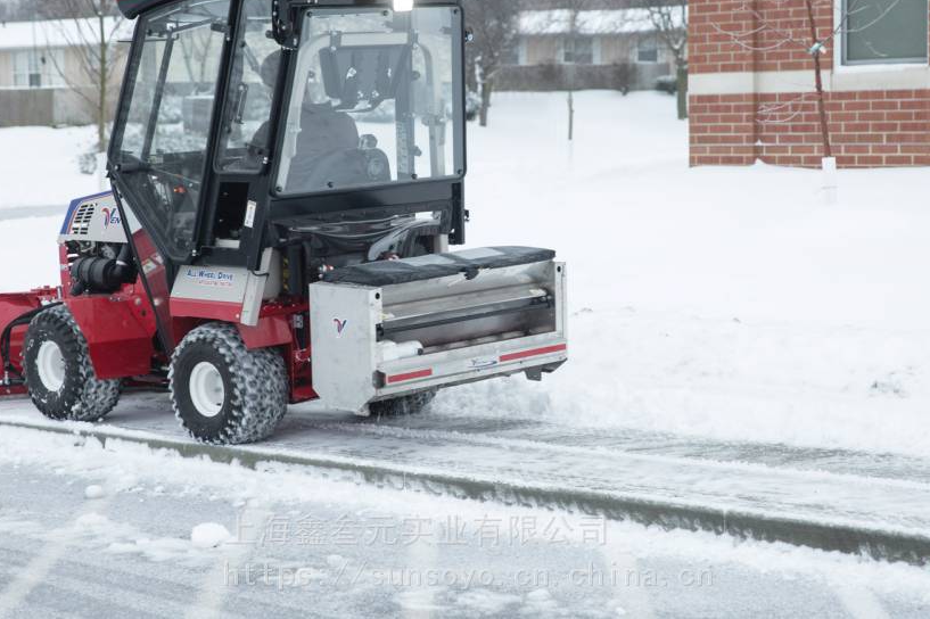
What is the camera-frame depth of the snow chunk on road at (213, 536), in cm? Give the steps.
Edges: (190, 536), (231, 536)
True size parallel to the image plane ≈ 17.8 cm
Size in the image = 231 − 190 = 41 px
Focal length ≈ 1360 px
Distance from the camera = focal length × true size ÷ size in the image = 1360 × 17.8 ÷ 41 = 590.4 cm
